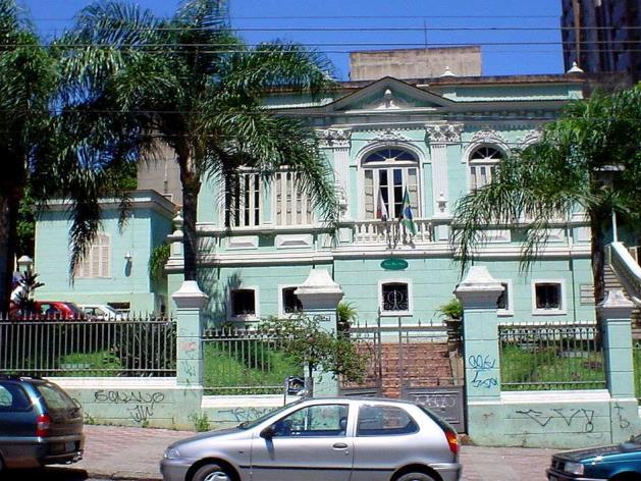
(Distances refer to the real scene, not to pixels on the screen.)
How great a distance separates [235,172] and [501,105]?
10011 mm

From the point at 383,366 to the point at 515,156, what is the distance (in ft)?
17.9

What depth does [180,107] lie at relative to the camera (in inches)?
716

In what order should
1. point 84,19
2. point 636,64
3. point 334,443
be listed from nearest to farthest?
1. point 334,443
2. point 84,19
3. point 636,64

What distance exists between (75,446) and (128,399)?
13.5ft

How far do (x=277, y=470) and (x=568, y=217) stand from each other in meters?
17.0

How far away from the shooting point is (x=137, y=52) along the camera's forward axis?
1765 cm

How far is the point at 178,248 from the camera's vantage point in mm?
25877

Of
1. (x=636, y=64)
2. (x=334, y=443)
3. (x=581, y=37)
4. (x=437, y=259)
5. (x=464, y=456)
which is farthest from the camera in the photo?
(x=581, y=37)

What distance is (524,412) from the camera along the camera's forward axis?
14751 mm

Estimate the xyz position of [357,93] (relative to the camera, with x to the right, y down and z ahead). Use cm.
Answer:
(112, -450, 2538)

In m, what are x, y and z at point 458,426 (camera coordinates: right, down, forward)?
(2.48, 3.35, 14.98)

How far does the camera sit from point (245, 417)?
49.8 ft

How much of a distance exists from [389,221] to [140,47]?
9.48 meters

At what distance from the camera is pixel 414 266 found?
24.4 meters

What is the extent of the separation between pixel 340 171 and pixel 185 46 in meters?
8.10

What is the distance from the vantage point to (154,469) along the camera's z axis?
12460 mm

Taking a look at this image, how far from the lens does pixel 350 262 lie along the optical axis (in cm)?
2451

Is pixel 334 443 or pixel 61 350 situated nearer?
pixel 334 443

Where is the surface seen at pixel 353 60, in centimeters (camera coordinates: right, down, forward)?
(129, -712, 3282)

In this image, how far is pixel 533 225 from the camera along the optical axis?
17218 mm

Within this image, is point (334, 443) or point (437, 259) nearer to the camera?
point (334, 443)

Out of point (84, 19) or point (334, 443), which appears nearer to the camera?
point (334, 443)
